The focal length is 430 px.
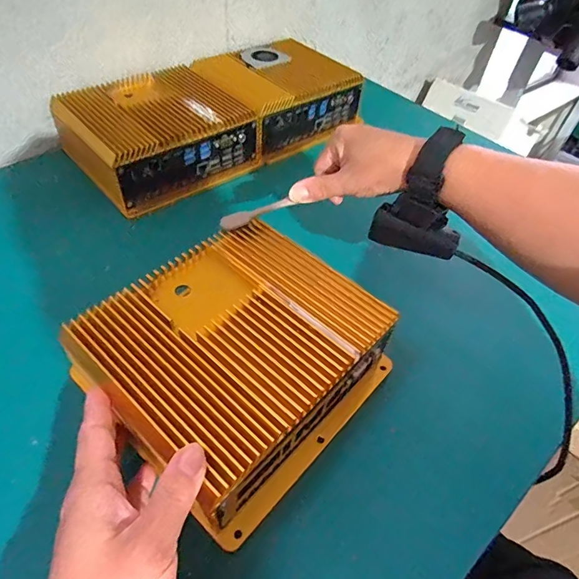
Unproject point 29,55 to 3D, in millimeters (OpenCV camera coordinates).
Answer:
(-284, -256, 467)

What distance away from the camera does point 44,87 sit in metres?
0.488

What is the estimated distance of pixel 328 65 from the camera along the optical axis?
1.957ft

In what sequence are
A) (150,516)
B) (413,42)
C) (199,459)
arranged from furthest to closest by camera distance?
(413,42) > (199,459) > (150,516)

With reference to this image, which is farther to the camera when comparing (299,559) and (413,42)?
(413,42)

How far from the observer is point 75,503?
0.653 feet

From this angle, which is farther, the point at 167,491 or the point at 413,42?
the point at 413,42

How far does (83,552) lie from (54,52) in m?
0.513

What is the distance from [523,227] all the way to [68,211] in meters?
0.537

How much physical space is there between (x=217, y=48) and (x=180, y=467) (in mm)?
575

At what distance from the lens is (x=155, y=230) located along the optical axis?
2.018 ft

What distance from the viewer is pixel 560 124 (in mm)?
1897

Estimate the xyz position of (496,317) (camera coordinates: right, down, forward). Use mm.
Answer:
(195, 26, 403)

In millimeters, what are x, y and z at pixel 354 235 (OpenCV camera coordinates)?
(70, -58, 459)

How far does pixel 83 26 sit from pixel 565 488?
2.829 feet

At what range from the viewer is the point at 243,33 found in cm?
61.5

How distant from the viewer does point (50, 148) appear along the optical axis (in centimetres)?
51.7

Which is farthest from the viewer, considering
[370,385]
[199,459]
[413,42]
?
[413,42]

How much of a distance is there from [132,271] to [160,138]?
227 mm

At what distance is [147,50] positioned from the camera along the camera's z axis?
1.763 feet

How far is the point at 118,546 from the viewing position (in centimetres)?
18.7

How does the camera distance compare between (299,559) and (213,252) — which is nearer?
(299,559)
